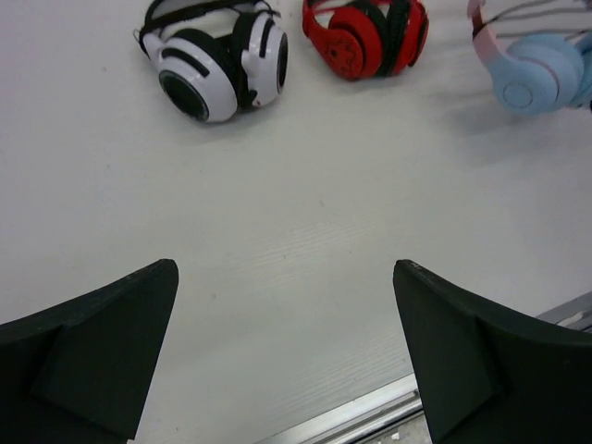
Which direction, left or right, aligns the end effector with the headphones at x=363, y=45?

right

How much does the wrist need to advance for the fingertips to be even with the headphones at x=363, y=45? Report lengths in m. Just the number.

0.346

